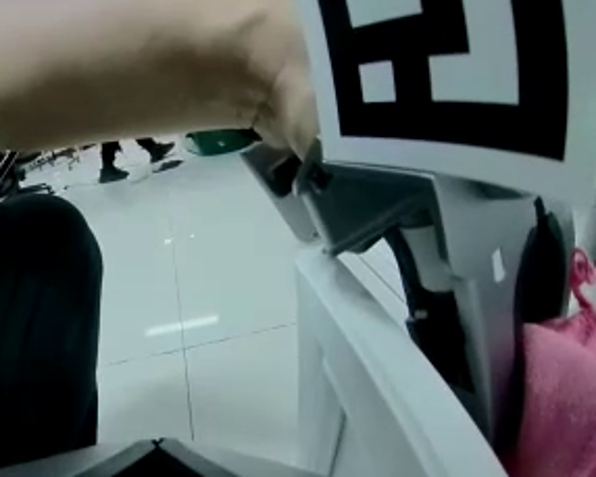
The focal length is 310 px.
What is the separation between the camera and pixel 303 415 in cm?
19.6

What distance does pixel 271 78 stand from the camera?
0.114 metres

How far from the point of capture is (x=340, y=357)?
0.384 feet

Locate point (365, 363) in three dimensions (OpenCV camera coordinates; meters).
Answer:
(0.023, 0.037, 0.099)

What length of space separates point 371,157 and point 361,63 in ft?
0.073

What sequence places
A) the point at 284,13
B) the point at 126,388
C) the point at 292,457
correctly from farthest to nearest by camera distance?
1. the point at 126,388
2. the point at 292,457
3. the point at 284,13

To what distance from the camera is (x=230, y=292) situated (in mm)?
837

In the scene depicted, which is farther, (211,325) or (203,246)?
(203,246)

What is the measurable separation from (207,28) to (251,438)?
541 mm

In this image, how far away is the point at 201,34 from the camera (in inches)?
4.37

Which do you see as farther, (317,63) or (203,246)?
(203,246)

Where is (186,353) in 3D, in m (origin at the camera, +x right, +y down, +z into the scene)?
(-0.234, 0.255, 0.638)

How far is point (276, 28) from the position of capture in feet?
0.343

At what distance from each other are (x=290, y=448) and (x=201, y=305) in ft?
1.499

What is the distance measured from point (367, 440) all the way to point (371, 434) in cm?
1.6

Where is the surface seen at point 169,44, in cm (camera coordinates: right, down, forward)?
(-4.4, -8.0, 11.3)

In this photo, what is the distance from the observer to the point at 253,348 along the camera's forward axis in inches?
25.58

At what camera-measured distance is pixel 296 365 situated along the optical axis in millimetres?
610

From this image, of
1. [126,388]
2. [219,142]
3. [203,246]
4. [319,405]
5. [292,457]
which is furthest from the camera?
[219,142]

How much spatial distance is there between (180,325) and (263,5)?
739 millimetres

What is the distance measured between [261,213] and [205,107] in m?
1.166

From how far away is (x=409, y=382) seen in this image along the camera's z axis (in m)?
0.090

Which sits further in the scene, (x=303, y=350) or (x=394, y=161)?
(x=303, y=350)
